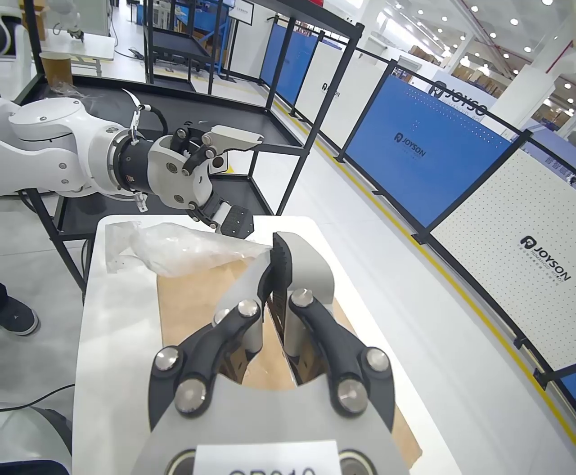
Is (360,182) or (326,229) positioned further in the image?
(360,182)

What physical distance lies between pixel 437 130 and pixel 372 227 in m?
1.04

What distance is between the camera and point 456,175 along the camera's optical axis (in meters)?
1.80

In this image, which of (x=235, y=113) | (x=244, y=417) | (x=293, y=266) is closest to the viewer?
(x=244, y=417)

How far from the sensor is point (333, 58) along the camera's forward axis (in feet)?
8.21

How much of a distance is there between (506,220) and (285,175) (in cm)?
184.7

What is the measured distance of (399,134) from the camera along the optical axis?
6.907 ft

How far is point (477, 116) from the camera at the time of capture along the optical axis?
1604 mm

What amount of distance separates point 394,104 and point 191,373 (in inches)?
106.82

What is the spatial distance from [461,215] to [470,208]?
0.285 feet

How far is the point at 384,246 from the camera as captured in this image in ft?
6.16

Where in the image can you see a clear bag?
(180, 251)

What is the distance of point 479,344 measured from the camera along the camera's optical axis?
59.18 inches

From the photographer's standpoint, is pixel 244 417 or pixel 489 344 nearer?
pixel 244 417

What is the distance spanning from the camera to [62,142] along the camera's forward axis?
0.21 m

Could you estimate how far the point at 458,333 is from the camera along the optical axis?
59.05 inches

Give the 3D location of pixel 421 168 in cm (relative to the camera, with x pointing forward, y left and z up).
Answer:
(201.0, -132.9, 67.4)

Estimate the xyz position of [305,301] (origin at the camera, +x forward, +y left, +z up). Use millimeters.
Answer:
(80, -8, -23)
